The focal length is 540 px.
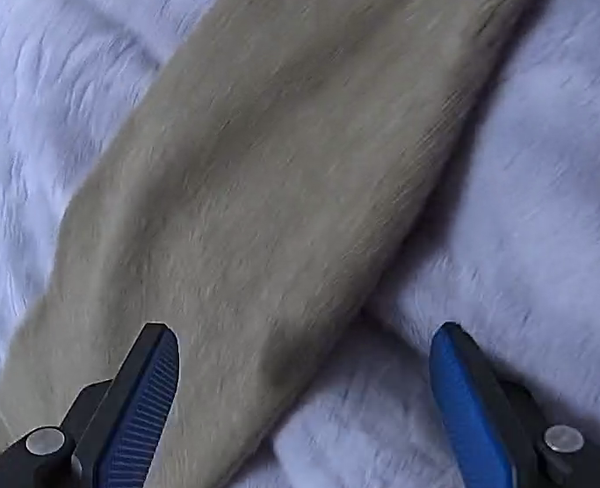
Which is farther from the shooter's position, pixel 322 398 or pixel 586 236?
pixel 322 398

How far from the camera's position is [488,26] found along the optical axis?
0.330ft

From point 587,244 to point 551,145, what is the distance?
21 mm

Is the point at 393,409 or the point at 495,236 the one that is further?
the point at 393,409

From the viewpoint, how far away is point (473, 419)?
0.09m

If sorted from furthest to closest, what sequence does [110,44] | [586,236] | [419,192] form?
1. [110,44]
2. [419,192]
3. [586,236]

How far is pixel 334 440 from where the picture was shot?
14.6 cm

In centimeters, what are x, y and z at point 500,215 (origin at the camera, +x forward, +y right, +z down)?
(10.8, 4.2, -0.5)

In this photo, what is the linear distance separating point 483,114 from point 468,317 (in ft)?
0.15

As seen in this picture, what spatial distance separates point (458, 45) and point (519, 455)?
80 millimetres

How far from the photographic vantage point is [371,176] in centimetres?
12.0

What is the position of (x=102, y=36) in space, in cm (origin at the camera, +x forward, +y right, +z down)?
(20.8, -8.5, -8.7)

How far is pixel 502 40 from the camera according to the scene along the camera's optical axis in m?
0.10

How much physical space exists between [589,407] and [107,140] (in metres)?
0.19

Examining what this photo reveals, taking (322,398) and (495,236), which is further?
(322,398)

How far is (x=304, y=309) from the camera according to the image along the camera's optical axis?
0.14 meters

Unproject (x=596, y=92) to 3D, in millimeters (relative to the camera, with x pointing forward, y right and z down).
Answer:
(88, 56, -27)

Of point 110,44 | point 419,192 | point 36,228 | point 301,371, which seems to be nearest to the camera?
point 419,192

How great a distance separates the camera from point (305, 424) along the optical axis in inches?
6.05

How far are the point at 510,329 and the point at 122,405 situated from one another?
0.258ft

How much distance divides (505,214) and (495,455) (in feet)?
0.17

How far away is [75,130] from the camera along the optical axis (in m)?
0.22

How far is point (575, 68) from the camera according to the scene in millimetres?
92
